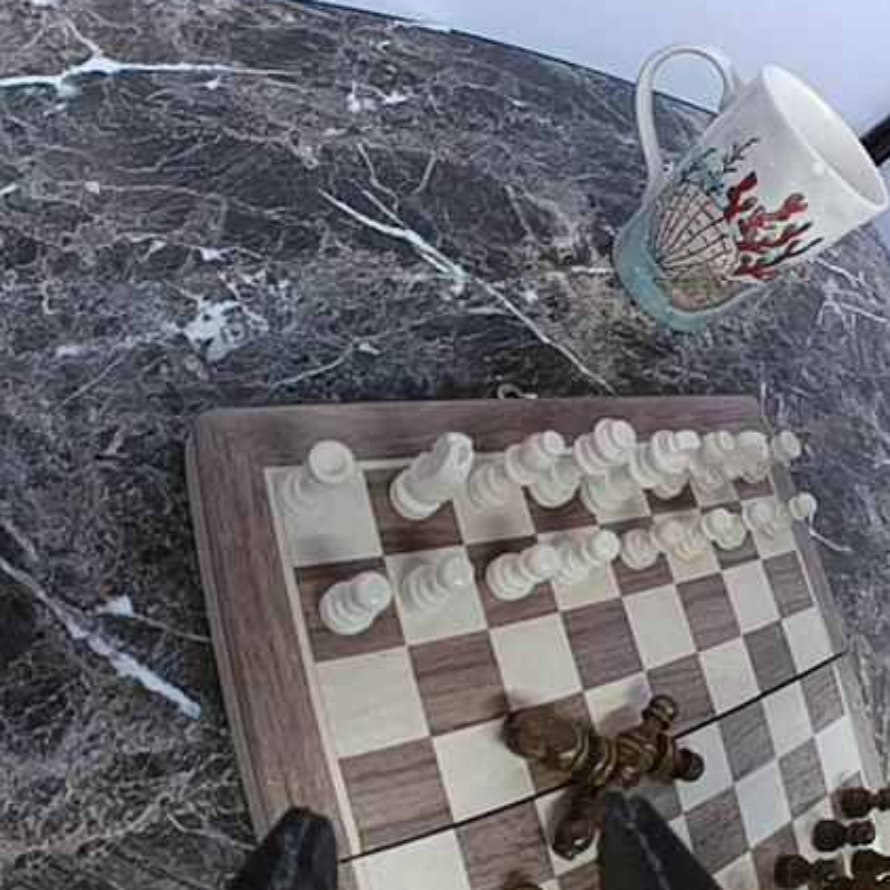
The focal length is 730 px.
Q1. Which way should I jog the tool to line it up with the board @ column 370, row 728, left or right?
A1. Left!

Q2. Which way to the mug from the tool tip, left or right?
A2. Right!

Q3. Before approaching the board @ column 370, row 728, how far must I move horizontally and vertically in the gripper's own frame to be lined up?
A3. Move 2.7 cm to the left and 7.0 cm down.

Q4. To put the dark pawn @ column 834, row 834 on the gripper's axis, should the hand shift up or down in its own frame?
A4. Move down.

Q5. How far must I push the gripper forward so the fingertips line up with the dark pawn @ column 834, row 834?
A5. Around 10.6 cm to go.

